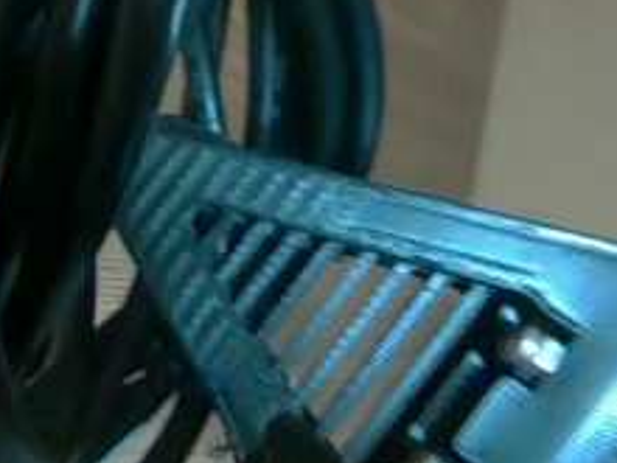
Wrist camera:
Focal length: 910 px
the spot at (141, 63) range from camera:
4 inches
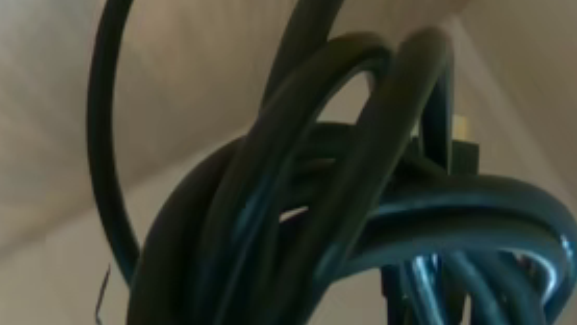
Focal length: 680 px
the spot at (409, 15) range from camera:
33 inches
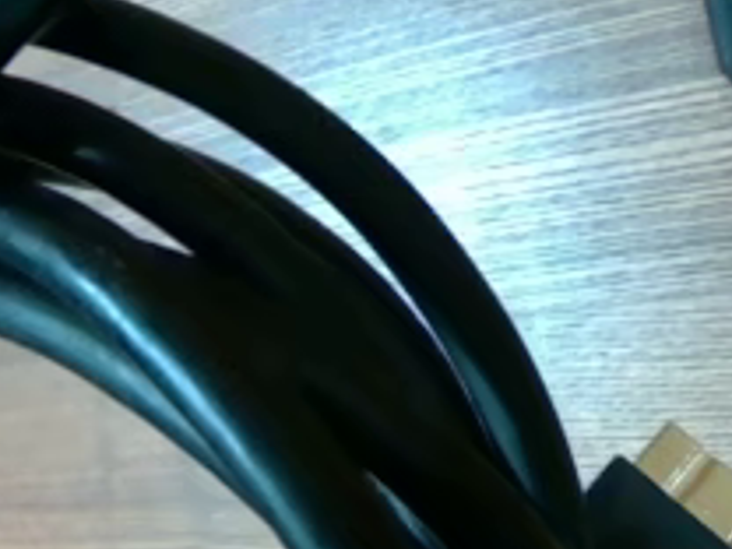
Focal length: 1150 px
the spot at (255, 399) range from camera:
3 inches
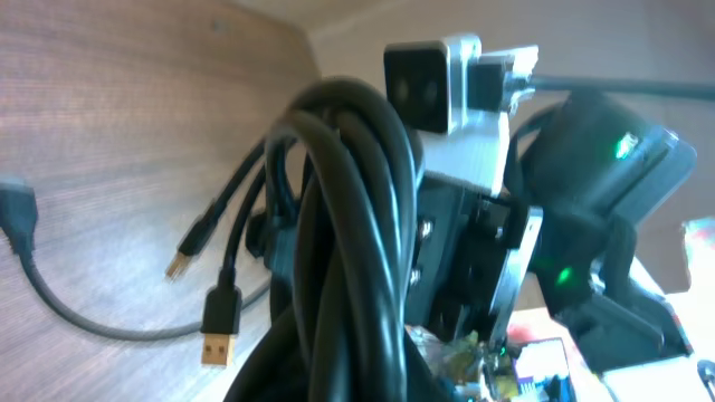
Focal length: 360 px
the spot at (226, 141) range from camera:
20 inches
